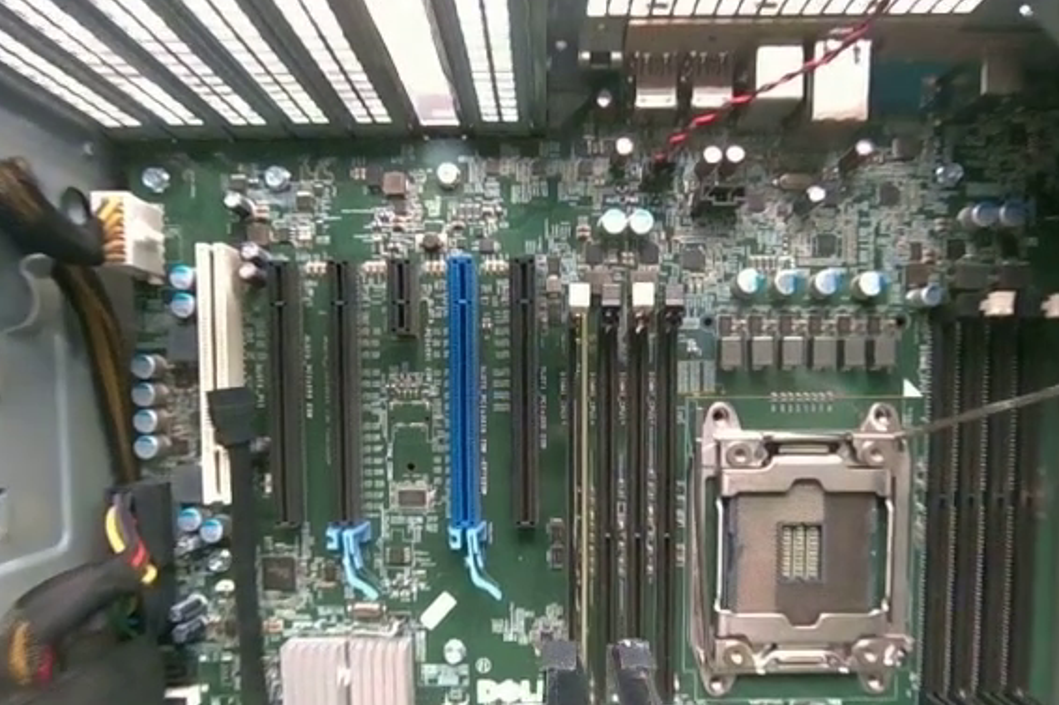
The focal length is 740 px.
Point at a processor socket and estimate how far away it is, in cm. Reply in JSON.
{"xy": [801, 543], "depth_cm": 25.4}
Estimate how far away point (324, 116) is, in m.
0.23
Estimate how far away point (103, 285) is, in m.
0.23
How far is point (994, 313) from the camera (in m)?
0.23
